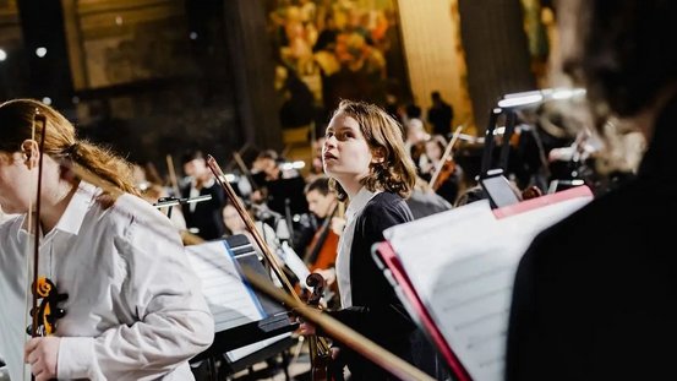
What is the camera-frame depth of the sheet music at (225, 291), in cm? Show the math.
Edges: (211, 241), (241, 325)
True size across the line of sight ≈ 29.7 cm
Size in pixels = √((241 − 211)² + (325 − 241)²) = 89 px
Focal length ≈ 820 px
Depth = focal length × true size ÷ size in pixels = 820 × 29.7 ÷ 89 = 273.6 cm
